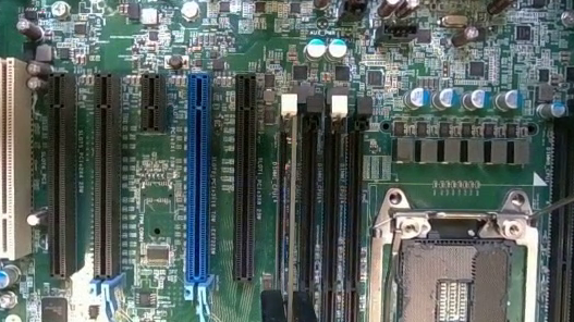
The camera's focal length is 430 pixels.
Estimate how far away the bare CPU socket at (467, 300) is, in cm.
19.4
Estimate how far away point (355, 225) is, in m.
0.192
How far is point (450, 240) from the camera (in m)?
0.192
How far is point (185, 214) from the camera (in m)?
0.195
